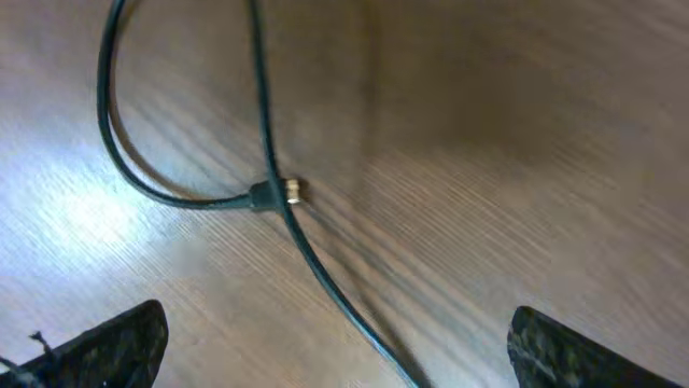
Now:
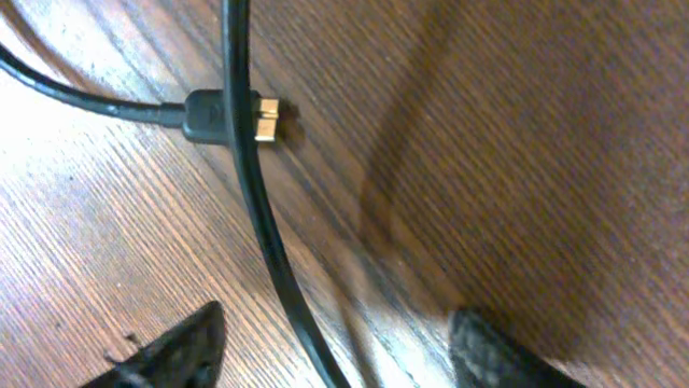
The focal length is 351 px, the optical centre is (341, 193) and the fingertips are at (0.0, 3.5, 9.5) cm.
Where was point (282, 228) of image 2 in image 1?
[315, 248]
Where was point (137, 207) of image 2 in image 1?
[230, 257]
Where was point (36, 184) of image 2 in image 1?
[169, 257]
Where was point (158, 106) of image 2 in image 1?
[233, 198]
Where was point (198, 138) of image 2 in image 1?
[258, 209]
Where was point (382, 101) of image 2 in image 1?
[350, 165]
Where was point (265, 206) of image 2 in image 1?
[302, 236]
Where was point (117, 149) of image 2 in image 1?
[214, 227]
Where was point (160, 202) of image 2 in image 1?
[243, 251]
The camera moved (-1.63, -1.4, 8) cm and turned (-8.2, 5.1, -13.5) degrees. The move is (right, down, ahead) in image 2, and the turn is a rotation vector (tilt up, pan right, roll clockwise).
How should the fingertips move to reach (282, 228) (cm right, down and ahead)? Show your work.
Same point in image 1: (315, 248)
Lens distortion: small
Without the rotation = (315, 248) rotated by (8.2, -5.1, 13.5) degrees = (278, 187)
Parallax in y = 187 - 228 = -41 px
Pixels from centre = 187 - 193 = -6 px
Depth = (focal length × move down - pixels from centre × move ahead) / parallax = (351 × (-1.4) - (-6) × 8) / (-41) = (-491.4 - (-48)) / (-41) = -443.4 / (-41) = 10.8 cm
Right of the camera = (x - centre x) × depth / focal length = (282 - 341) × 10.8 / 351 = -1.8 cm
Down from the camera = (y - centre y) × depth / focal length = (228 - 193) × 10.8 / 351 = 1.1 cm
Offset = (right, down, depth) - fingertips = (-1.8, 1.1, 10.8) - (0.0, 3.5, 9.5) = (-1.8, -2.4, 1.3) cm
Would closing now pinch that exact spot? no
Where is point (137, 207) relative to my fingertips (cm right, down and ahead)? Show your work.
Same point in image 1: (230, 257)
Lens distortion: small
Without the rotation = (230, 257) rotated by (8.2, -5.1, 13.5) degrees = (190, 176)
Parallax in x = 190 - 137 = 53 px
Pixels from centre = 190 - 341 = -151 px
Depth = (focal length × move right - pixels from centre × move ahead) / parallax = (351 × (-1.63) - (-151) × 8) / 53 = (-572.13 - (-1208)) / 53 = 635.87 / 53 = 12.0 cm
Right of the camera = (x - centre x) × depth / focal length = (137 - 341) × 12.0 / 351 = -7.0 cm
Down from the camera = (y - centre y) × depth / focal length = (207 - 193) × 12.0 / 351 = 0.5 cm
Offset = (right, down, depth) - fingertips = (-7.0, 0.5, 12.0) - (0.0, 3.5, 9.5) = (-7.0, -3.0, 2.5) cm
Would closing now pinch that exact spot? no
